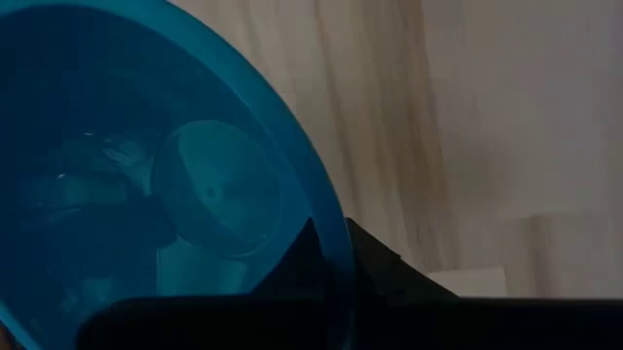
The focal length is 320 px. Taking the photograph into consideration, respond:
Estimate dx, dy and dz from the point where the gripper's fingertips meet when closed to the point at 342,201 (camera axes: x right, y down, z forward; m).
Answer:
(0.006, -0.005, 0.076)

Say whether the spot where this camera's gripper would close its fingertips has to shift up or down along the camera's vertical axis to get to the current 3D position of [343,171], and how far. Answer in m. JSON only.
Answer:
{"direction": "up", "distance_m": 0.023}

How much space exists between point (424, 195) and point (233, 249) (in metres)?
0.10

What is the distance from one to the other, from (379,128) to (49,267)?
6.61 inches

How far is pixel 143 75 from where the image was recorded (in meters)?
0.11

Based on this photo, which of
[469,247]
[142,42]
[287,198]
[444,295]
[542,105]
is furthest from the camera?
[469,247]

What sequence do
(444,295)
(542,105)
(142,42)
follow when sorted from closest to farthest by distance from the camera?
(444,295) < (142,42) < (542,105)

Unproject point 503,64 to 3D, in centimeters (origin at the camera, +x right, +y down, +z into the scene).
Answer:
(9.1, -5.4, 15.0)

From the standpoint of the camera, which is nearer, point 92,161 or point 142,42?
point 142,42

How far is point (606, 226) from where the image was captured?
0.490 feet

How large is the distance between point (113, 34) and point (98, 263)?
0.10m

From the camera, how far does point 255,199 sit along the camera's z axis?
0.431ft

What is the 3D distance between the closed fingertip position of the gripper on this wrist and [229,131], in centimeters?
6.0

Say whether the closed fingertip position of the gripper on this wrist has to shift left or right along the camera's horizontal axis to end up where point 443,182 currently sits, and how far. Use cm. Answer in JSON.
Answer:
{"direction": "right", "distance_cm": 5.9}

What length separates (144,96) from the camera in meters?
0.12

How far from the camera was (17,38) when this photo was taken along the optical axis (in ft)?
0.32

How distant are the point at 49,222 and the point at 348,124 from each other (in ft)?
0.49

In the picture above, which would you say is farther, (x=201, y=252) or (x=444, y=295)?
(x=201, y=252)

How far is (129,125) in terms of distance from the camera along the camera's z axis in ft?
0.43

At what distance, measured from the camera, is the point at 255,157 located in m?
0.13

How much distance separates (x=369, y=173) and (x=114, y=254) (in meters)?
0.13

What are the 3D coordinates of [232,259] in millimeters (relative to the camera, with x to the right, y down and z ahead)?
(-36, 36, 140)

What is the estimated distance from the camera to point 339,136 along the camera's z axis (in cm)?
17.9

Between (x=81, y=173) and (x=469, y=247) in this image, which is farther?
(x=469, y=247)

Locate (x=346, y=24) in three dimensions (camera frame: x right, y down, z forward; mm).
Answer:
(17, -82, 167)

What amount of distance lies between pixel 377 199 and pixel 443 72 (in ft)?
0.25

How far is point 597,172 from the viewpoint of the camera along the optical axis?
0.15 meters
